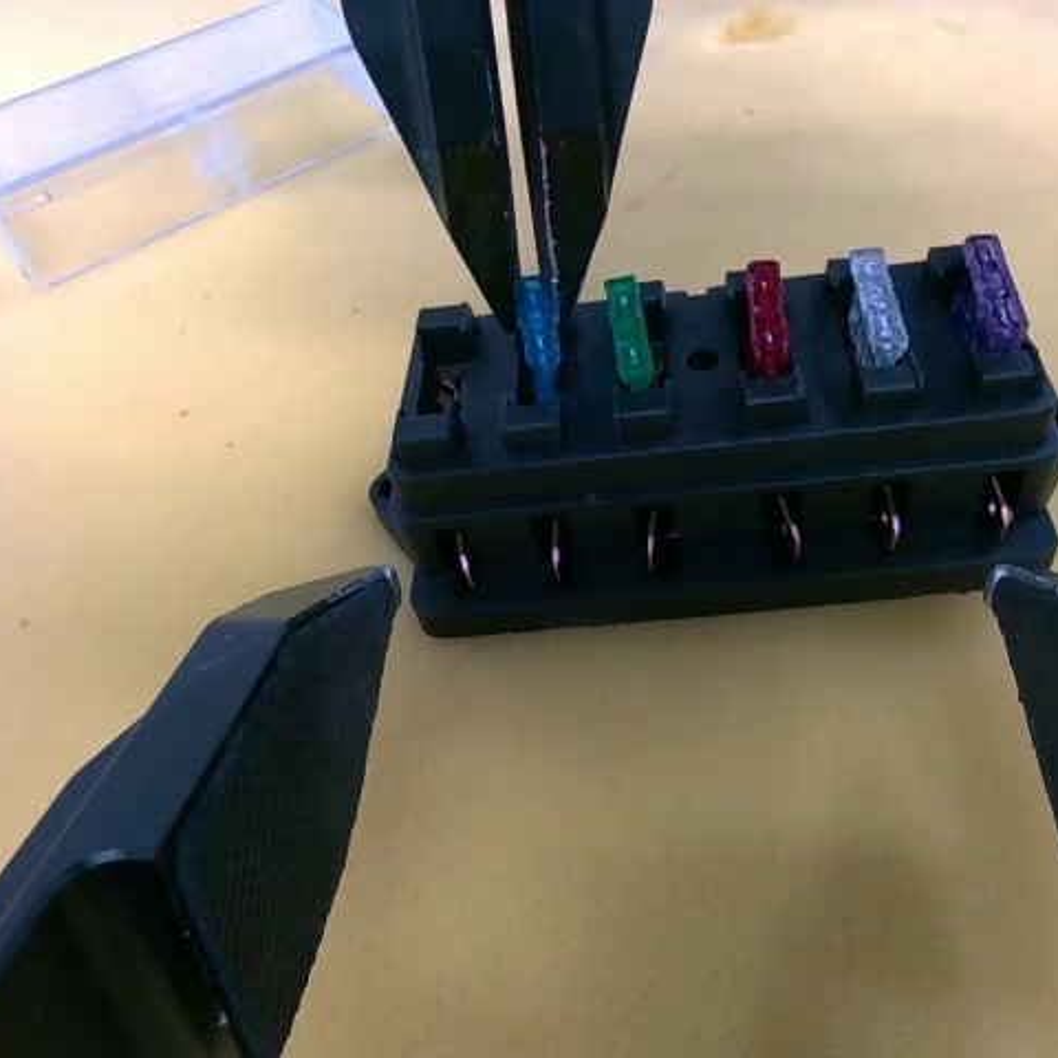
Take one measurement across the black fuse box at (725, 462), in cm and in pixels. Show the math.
Actual size ≈ 4.8 cm
Edges: (706, 293), (743, 608)
Size in pixels = √((743 − 706)² + (608 − 293)²) = 317 px
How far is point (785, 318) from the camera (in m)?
0.119
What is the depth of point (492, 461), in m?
0.119
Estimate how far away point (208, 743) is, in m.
0.062
